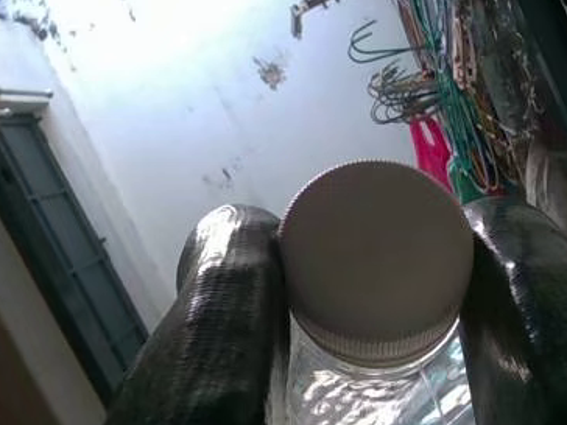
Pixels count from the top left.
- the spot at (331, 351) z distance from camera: 9 centimetres
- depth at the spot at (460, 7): 115 centimetres
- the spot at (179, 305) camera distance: 7 centimetres
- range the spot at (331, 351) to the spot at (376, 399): 5 centimetres
